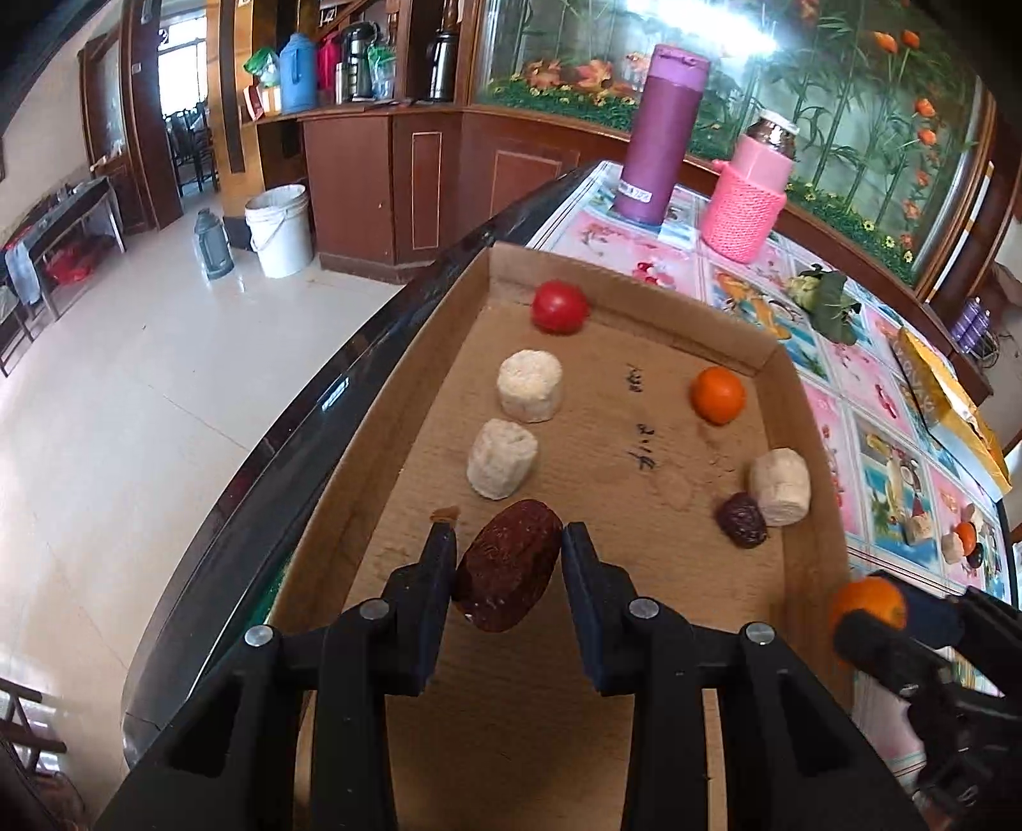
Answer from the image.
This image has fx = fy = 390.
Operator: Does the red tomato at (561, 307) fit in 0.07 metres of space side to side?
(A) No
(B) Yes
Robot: B
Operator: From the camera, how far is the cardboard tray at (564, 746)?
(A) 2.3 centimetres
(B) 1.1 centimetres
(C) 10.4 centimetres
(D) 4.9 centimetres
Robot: C
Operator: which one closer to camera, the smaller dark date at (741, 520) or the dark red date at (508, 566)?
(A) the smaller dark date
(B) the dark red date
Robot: B
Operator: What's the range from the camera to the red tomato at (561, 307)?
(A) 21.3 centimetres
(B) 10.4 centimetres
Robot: A
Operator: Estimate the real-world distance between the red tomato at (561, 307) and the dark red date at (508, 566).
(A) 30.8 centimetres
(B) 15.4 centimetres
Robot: B
